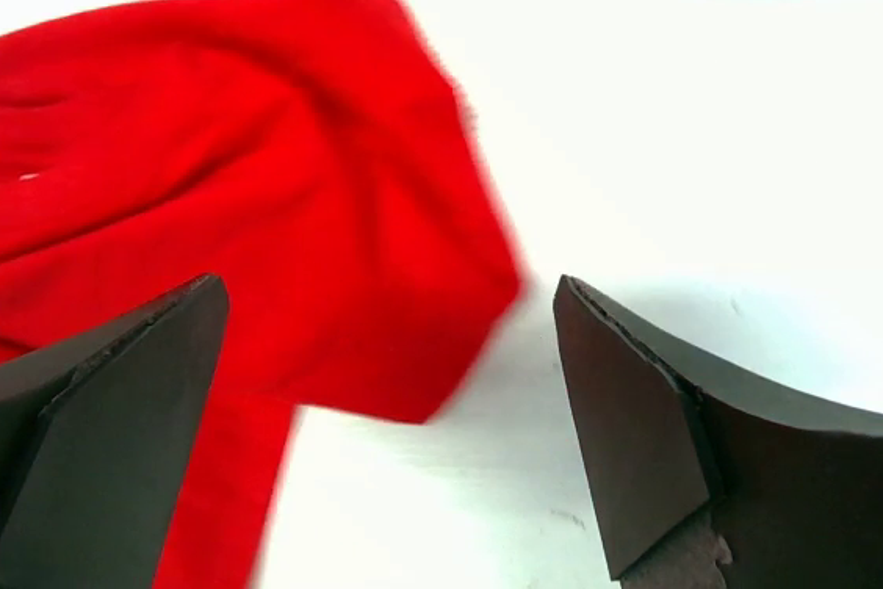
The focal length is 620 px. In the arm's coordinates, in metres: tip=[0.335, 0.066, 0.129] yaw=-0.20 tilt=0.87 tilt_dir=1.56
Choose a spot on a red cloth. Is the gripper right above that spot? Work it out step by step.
Red cloth: at (263, 138)
Spot straight below the gripper: (457, 251)
Error right in the image ≈ -0.085 m
Error up in the image ≈ 0.047 m
Image right, in the arm's axes = (cos(yaw), sin(yaw)) = (cos(-0.20), sin(-0.20)) = (0.980, -0.199)
Image up, in the arm's axes = (-sin(yaw), cos(yaw)) = (0.199, 0.980)
Move = error right · image right + error up · image up = -0.085 · (0.980, -0.199) + 0.047 · (0.199, 0.980) = (-0.074, 0.063) m
New position = tip + move = (0.335, 0.066) + (-0.074, 0.063) = (0.261, 0.129) m
Length of the move = √((-0.074)² + 0.063²) = 0.097 m
Lined up (within 0.02 m)? 0.097 ≥ 0.02, so no
